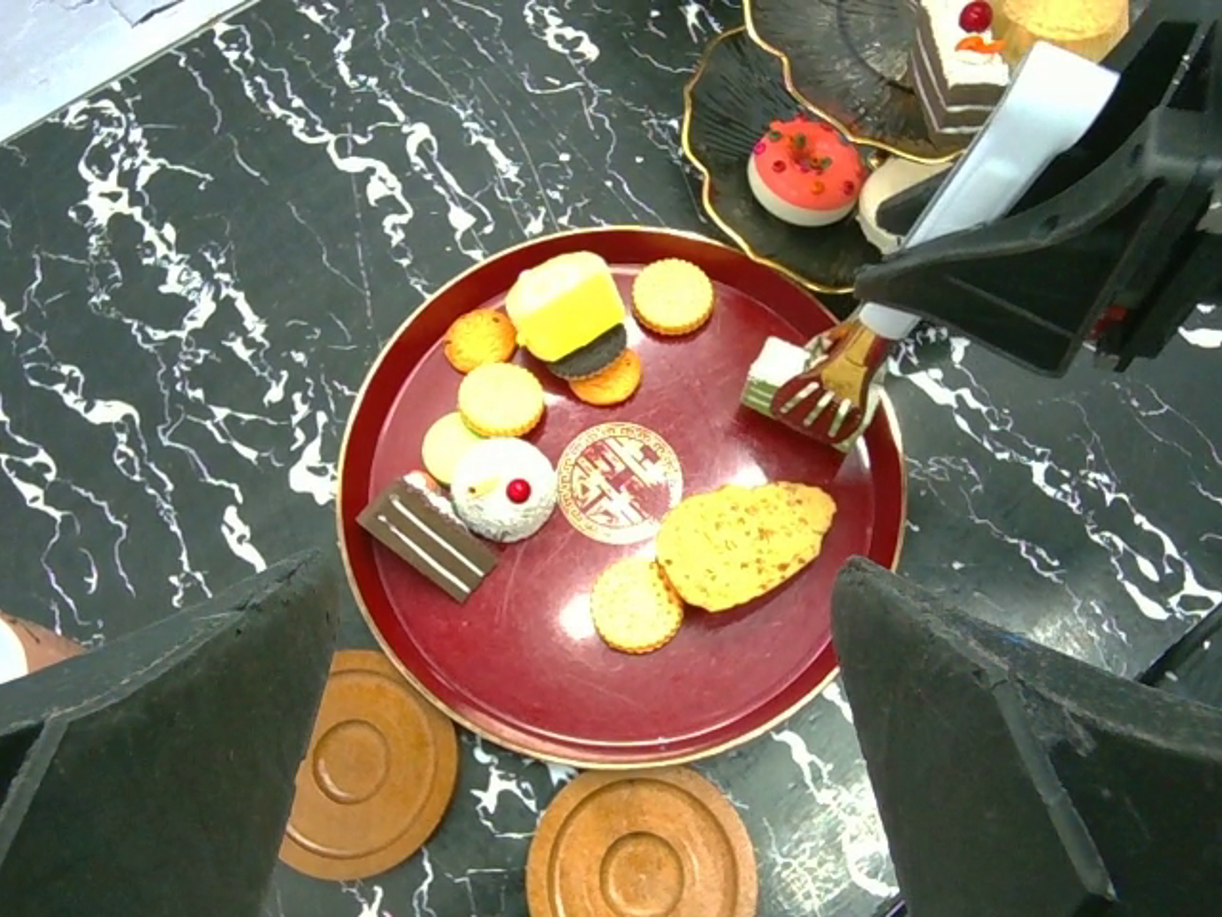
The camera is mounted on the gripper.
Prompt: In the image, which direction should the pink doughnut at (808, 172) be nudged to increase its distance from the chocolate slice at (415, 526), left or right?
Response: right

Prompt: In the picture, if the pink doughnut at (808, 172) slid a little to the right, would the sideways gap between the pink doughnut at (808, 172) and the chocolate slice at (415, 526) widen?
Response: yes

